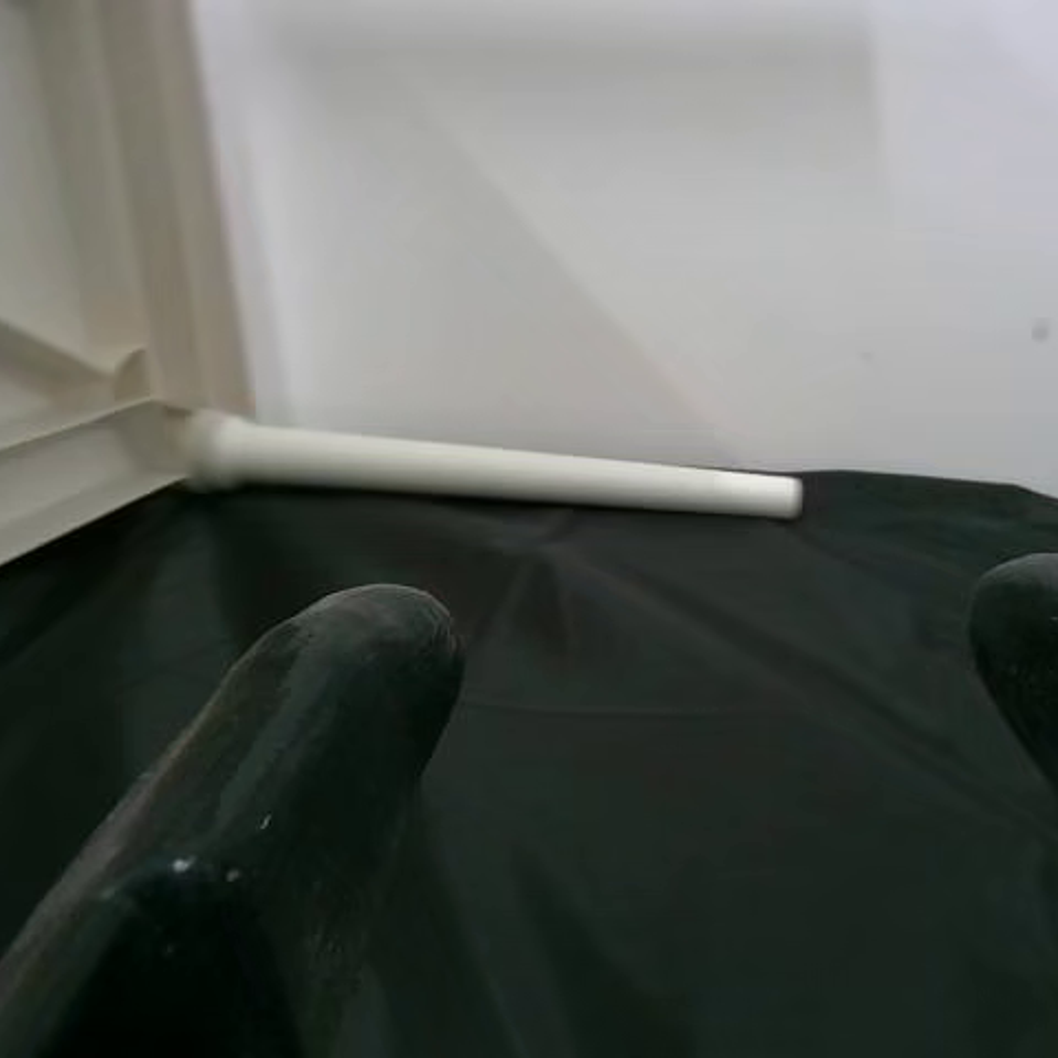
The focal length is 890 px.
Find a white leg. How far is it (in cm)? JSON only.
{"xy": [492, 466], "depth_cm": 57.4}
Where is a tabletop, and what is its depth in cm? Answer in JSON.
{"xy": [73, 333], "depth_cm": 45.6}
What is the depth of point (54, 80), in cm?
41.9
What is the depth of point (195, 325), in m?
0.535
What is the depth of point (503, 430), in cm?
58.3
